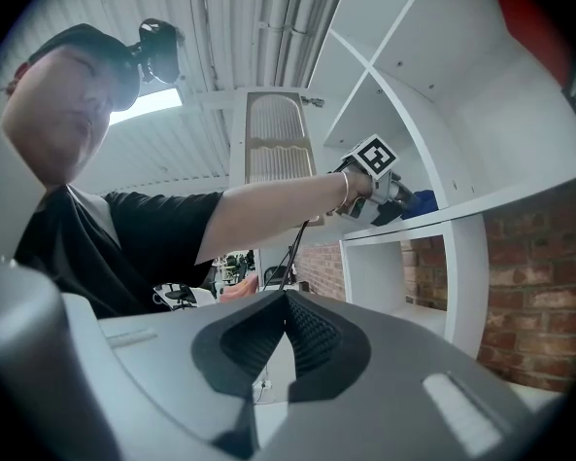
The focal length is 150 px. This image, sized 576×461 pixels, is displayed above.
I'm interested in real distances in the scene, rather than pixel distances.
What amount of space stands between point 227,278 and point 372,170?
3915 mm

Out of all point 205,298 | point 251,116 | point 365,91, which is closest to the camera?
point 365,91

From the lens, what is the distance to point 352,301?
37.0 cm

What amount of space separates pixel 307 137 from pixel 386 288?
553 mm

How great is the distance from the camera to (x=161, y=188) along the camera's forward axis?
9.211 feet

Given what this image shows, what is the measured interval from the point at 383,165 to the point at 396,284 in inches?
15.77

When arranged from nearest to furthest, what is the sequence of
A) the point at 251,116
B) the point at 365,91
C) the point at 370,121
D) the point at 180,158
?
the point at 365,91
the point at 370,121
the point at 251,116
the point at 180,158

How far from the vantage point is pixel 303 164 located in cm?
42.4

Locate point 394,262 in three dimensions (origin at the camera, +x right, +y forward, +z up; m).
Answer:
(0.349, 0.417, -0.108)

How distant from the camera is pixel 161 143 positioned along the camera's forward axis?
167.4 cm

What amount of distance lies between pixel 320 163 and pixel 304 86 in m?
1.14

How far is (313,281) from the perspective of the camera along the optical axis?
62.99 inches

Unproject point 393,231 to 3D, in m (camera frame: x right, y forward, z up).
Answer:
(0.191, 0.231, -0.005)

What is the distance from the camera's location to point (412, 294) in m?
0.45

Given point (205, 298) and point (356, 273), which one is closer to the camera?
point (356, 273)

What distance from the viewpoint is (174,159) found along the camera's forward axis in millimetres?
2135

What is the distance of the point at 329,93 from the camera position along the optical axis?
1.580 feet

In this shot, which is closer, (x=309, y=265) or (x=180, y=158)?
(x=309, y=265)

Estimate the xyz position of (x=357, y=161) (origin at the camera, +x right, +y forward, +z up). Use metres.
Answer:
(0.128, 0.235, 0.123)

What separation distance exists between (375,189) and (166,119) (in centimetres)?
248.0

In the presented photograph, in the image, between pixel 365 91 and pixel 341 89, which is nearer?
pixel 365 91

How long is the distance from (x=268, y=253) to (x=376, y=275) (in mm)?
2188

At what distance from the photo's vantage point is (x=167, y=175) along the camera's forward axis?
2.58 metres
